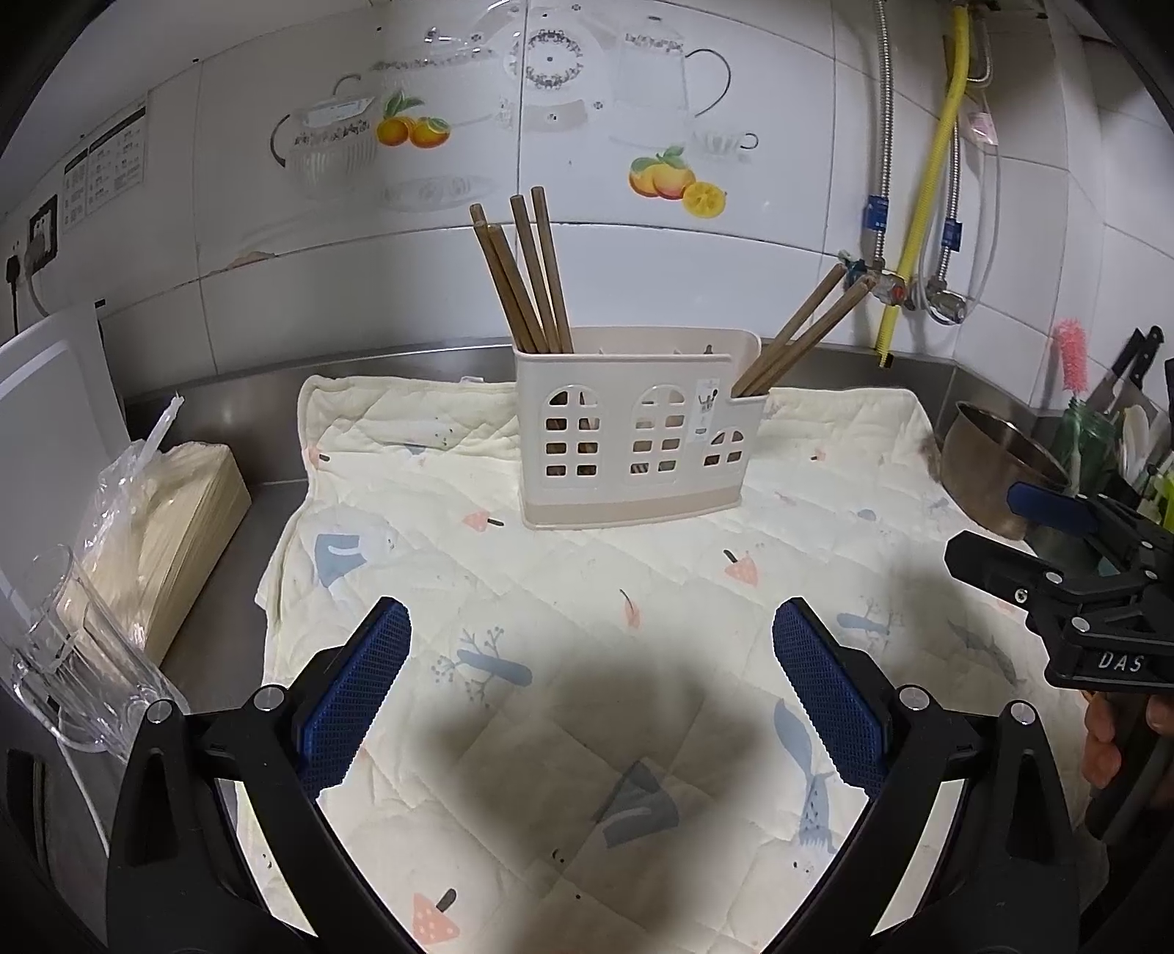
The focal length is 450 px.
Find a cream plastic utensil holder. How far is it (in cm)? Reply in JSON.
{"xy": [633, 428], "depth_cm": 31.3}
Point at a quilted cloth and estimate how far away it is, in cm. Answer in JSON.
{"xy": [593, 759], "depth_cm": 19.8}
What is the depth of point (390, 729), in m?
0.198
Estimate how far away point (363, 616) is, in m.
0.262
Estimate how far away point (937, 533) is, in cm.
35.2
